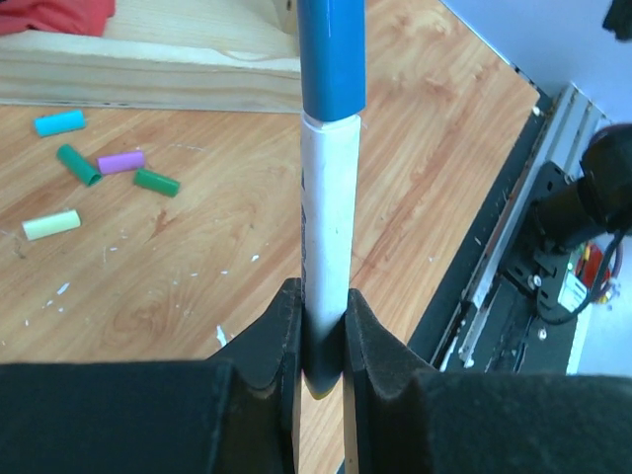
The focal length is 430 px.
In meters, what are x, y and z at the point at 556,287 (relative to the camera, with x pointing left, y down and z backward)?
(-0.247, 0.052, -0.428)

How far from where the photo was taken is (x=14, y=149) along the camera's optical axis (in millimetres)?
286

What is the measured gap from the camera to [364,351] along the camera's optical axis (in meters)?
0.086

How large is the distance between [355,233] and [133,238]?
175 millimetres

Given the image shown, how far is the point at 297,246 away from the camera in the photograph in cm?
34.0

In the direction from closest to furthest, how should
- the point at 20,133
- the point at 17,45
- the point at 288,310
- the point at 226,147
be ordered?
the point at 288,310 → the point at 17,45 → the point at 20,133 → the point at 226,147

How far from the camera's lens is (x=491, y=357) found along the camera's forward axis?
0.369m

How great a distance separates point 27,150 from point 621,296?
59.0 cm

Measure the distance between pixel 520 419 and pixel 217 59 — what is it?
0.331 m

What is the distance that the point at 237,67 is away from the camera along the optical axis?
32.3 cm

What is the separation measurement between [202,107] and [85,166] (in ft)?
0.351

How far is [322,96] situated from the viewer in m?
0.077

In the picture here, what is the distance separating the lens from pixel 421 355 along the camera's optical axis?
13.75 inches

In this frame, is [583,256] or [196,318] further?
[583,256]

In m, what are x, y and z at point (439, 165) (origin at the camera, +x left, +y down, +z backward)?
(-0.131, -0.075, -0.446)

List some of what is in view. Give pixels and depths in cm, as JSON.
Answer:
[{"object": "pen", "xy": [331, 227], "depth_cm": 9.5}]

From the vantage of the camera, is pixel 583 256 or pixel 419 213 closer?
pixel 419 213

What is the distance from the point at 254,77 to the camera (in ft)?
1.110
